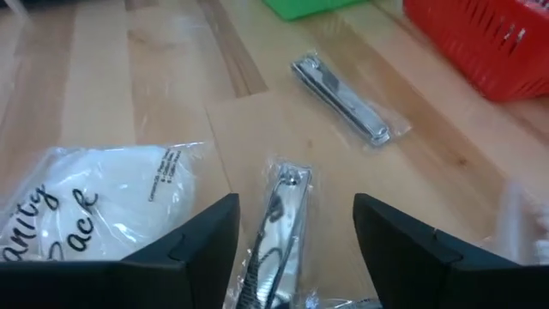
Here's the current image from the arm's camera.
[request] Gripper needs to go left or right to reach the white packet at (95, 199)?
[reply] Left.
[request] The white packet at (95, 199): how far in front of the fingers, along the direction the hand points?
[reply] About 0.3 in.
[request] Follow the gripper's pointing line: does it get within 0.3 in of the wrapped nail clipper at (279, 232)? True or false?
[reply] False.
